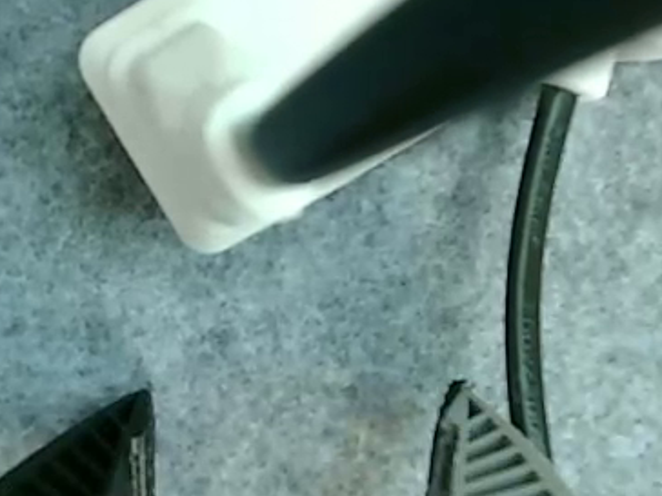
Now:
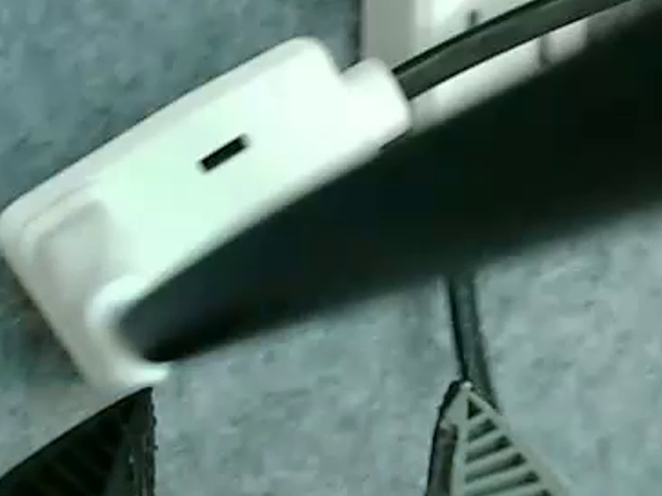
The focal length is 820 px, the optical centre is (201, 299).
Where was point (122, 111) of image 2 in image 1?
out of view
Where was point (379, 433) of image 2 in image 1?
[471, 332]
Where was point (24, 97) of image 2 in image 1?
out of view
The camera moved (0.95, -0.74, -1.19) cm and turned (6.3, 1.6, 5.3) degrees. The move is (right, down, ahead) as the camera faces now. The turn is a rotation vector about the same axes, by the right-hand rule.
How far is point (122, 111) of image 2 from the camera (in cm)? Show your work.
Same point in image 1: out of view, so can't triangulate
Depth by eye ≈ 12.7 cm
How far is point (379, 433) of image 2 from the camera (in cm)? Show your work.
Same point in image 1: (471, 332)
Lens distortion: small
Without the rotation = (471, 332) rotated by (-6.3, -1.6, -5.3) degrees = (454, 398)
Shift in x = 454 - 379 = 75 px
Pixels from centre = 454 - 201 = 253 px
Depth = (focal length · move right - pixels from centre · move ahead) / shift = (820 · 0.95 - 253 · (-1.19)) / 75 = (779 - (-301.07)) / 75 = 1080.07 / 75 = 14.4 cm
